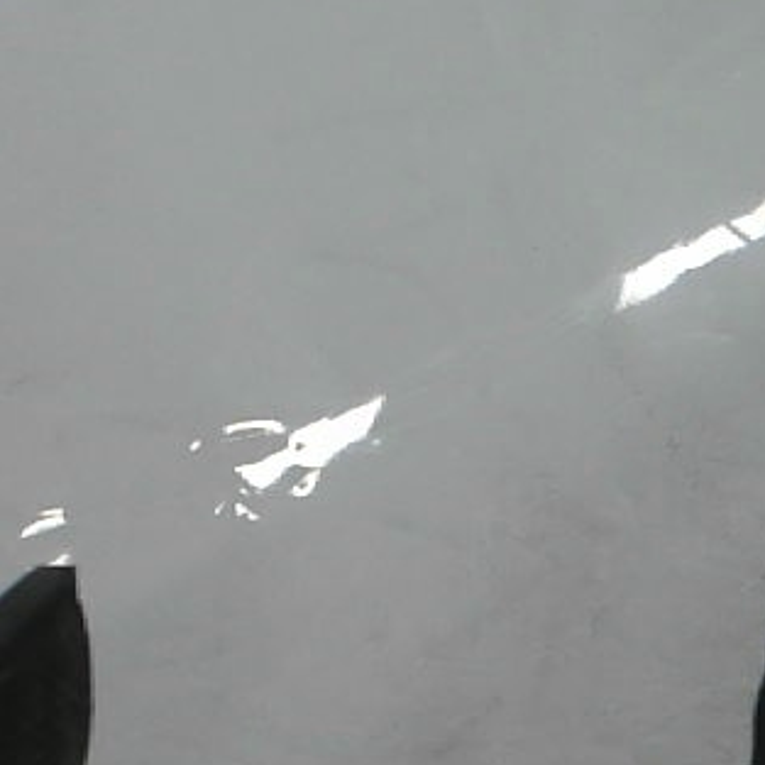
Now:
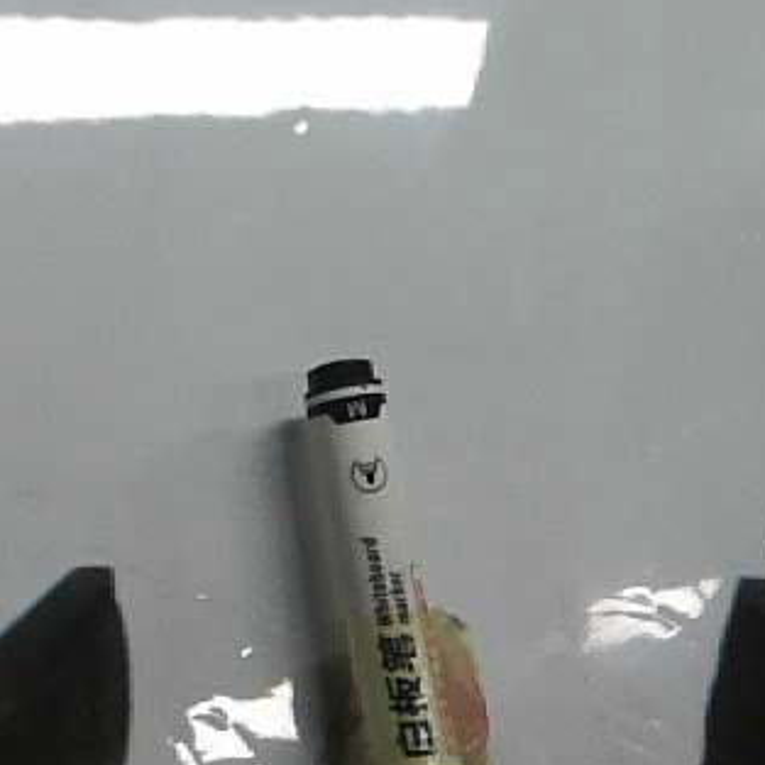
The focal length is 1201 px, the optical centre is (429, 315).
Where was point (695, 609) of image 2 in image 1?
[752, 317]
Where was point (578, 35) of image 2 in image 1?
out of view
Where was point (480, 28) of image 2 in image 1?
out of view
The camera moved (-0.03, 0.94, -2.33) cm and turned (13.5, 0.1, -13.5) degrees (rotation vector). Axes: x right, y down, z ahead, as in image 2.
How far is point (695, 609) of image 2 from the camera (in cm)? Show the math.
Same point in image 1: (752, 317)
Lens distortion: small
With the camera's turn undone = (752, 317) rotated by (-13.5, -0.1, 13.5) degrees = (718, 682)
Parallax in y = 682 - 609 = 73 px
Pixels from centre = 682 - 315 = 367 px
Depth = (focal length × move down - pixels from centre × move ahead) / parallax = (1201 × 0.94 - 367 × (-2.33)) / 73 = (1128.94 - (-855.11)) / 73 = 1984.05 / 73 = 27.2 cm
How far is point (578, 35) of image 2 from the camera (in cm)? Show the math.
Same point in image 1: out of view, so can't triangulate
Estimated depth ≈ 28.7 cm
